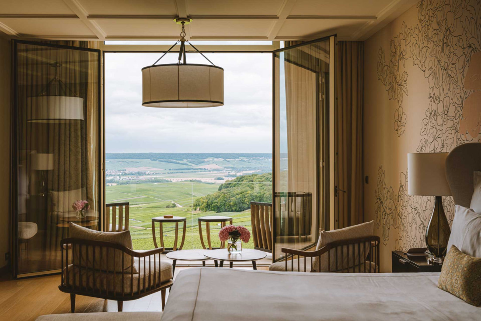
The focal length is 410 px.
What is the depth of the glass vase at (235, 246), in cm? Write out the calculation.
Edges: (232, 238), (232, 254)
Actual size ~ 16.2 cm
Size in pixels = 254 - 238 = 16 px
Distance = focal length * actual size / size in pixels = 410 * 16.2 / 16 = 415.1 cm
